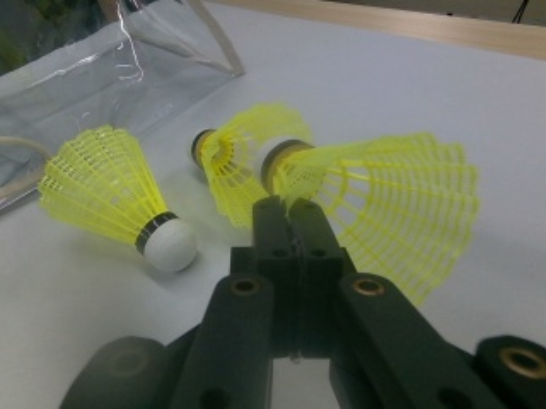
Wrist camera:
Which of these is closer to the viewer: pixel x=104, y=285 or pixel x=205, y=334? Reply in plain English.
Pixel x=205, y=334 is closer.
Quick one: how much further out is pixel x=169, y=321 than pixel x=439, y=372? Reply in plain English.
I'd say 12 centimetres.
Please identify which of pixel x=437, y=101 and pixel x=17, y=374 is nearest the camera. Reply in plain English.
It's pixel x=17, y=374.
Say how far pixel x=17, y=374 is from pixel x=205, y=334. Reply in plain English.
Estimated: 16 centimetres.
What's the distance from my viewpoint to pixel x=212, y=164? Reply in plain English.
Close to 20 centimetres.
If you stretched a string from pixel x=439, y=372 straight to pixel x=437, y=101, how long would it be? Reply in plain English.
I'd say 24 centimetres.
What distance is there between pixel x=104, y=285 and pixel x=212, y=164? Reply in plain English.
Approximately 9 centimetres.
